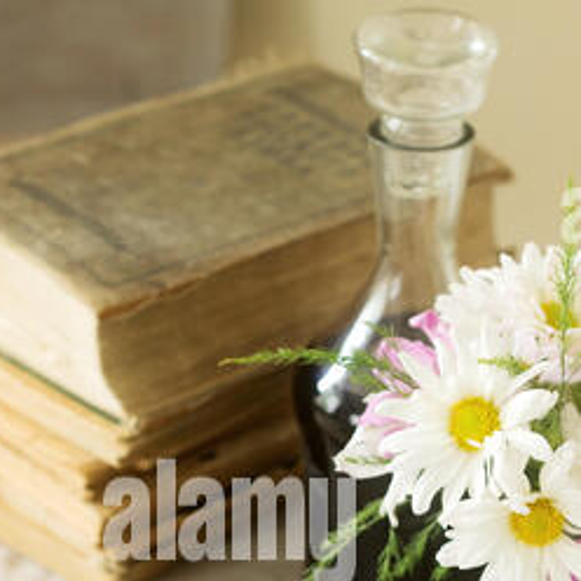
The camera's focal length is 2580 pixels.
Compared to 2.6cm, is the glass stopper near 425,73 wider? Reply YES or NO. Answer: YES
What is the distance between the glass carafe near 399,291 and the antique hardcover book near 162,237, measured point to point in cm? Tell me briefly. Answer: Around 11.4cm.
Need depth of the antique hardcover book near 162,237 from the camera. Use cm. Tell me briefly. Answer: Roughly 105.4cm from the viewpoint.
